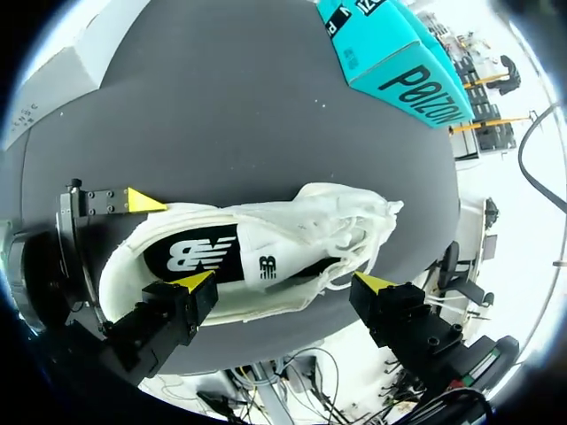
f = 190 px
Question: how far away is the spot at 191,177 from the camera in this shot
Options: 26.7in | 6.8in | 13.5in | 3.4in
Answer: 6.8in

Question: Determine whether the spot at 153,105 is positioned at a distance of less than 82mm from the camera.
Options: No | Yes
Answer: No

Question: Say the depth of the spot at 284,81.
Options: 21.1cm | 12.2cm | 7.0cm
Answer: 21.1cm

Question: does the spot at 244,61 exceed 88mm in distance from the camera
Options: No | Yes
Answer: Yes

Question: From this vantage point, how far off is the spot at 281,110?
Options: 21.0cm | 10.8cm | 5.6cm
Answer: 21.0cm

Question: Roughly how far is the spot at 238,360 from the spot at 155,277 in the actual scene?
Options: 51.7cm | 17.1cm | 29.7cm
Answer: 17.1cm

